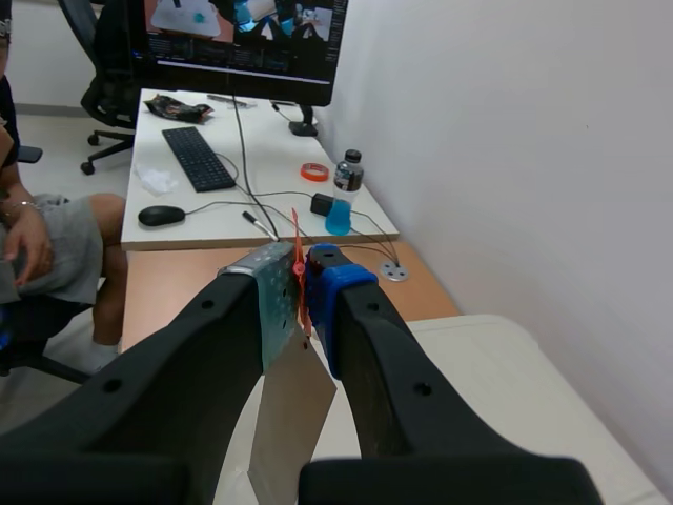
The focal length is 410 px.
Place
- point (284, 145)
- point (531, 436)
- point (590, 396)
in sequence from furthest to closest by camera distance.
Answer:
point (284, 145), point (590, 396), point (531, 436)

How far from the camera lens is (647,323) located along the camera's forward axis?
0.57 metres

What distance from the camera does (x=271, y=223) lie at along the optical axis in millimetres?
1061

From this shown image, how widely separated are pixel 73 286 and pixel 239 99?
3.460 feet

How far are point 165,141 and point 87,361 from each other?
0.78 m

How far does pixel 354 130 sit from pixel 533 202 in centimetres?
79.8

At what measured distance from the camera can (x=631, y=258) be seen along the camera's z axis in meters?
0.58

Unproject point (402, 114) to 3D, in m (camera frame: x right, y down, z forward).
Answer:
(0.162, -0.370, 1.117)

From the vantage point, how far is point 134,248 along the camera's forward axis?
0.92 metres

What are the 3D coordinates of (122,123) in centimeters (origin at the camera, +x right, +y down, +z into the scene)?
(-123.6, -71.1, 228.8)

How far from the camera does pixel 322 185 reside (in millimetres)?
1277

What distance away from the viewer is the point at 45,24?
252.1cm

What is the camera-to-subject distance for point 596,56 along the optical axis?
61.2cm

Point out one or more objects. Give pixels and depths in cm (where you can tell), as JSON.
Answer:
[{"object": "plate", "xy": [287, 410]}, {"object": "orange handle", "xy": [298, 268], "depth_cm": 12.7}]

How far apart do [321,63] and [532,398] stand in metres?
1.15

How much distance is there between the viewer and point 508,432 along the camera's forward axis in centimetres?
46.2

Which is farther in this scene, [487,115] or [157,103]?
[157,103]

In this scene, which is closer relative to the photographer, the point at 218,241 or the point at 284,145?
the point at 218,241
